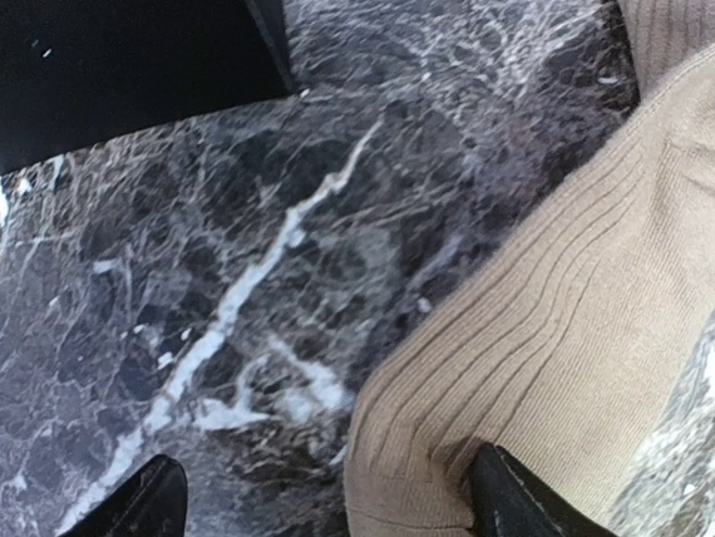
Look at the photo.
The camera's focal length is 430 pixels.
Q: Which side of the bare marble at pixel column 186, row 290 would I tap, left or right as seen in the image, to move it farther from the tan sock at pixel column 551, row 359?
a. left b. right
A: b. right
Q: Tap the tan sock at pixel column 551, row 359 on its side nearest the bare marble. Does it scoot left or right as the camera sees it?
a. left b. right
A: b. right
